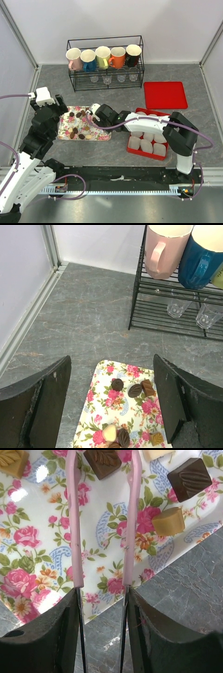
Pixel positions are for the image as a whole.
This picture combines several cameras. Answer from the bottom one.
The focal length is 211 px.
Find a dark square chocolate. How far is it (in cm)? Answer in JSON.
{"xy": [102, 458], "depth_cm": 15.3}
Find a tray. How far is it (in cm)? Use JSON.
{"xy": [31, 569], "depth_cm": 17.6}
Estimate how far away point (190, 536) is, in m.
0.183
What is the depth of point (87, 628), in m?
0.200
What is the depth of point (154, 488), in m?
0.175
